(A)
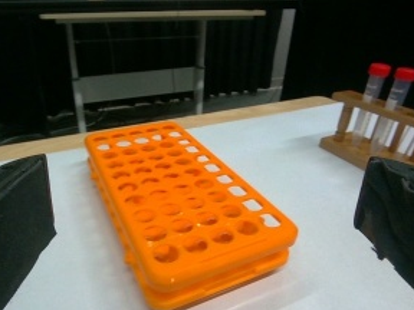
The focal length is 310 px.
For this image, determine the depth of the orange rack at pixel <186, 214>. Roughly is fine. 26 cm
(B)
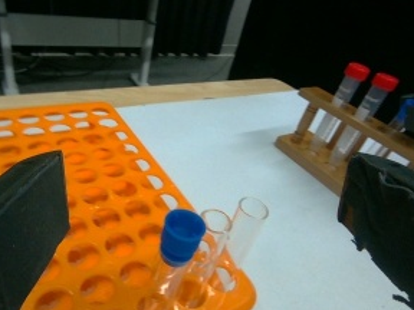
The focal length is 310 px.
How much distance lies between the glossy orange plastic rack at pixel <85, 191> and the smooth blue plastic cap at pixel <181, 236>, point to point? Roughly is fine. 12 cm
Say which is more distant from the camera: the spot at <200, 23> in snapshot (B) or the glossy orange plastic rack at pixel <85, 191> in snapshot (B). the spot at <200, 23> in snapshot (B)
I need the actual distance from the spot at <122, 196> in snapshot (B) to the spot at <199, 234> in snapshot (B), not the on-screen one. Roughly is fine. 12 cm
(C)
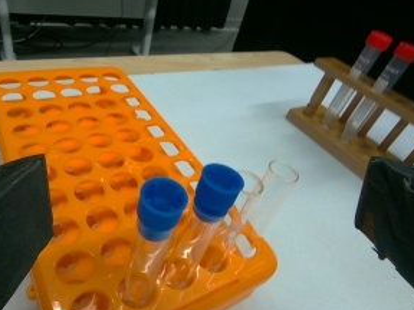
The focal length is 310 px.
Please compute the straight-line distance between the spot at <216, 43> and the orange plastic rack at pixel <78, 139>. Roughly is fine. 236 cm
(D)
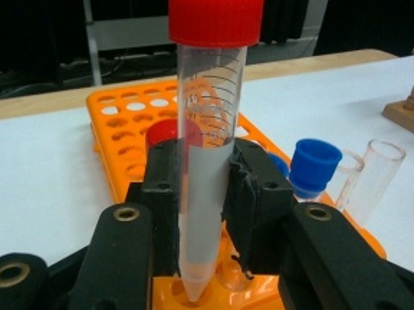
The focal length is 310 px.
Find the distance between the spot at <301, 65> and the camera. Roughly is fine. 57 cm
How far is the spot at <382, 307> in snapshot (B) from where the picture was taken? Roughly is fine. 26 cm
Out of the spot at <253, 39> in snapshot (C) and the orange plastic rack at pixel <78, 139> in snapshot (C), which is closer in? the orange plastic rack at pixel <78, 139> in snapshot (C)
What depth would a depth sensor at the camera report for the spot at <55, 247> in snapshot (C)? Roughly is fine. 15 cm
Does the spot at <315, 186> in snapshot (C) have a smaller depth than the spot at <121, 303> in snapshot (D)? no
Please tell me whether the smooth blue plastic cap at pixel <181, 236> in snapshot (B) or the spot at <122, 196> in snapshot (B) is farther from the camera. the spot at <122, 196> in snapshot (B)
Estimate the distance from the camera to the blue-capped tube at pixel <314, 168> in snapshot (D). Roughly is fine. 11 cm
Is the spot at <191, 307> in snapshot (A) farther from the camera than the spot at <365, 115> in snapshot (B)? no
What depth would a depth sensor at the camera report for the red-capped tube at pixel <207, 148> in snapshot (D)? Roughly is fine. 8 cm
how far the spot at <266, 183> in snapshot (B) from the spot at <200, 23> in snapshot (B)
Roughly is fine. 233 cm
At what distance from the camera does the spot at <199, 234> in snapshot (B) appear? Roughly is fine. 12 cm
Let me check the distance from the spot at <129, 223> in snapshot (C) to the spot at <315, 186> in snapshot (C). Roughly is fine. 22 cm
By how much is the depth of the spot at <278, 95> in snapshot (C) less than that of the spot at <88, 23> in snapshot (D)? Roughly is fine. 97 cm
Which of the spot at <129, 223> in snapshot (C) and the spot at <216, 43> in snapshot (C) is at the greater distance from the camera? the spot at <216, 43> in snapshot (C)
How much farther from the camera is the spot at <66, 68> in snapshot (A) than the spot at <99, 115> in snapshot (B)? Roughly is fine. 170 cm
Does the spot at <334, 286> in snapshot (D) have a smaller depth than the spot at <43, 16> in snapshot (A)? yes
